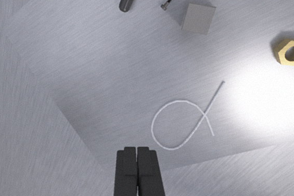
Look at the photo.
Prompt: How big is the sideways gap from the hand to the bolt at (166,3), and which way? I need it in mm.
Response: 49 right

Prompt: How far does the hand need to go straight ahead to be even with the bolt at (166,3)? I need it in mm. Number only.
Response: 218

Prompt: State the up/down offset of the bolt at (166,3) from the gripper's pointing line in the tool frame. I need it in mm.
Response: 96 up

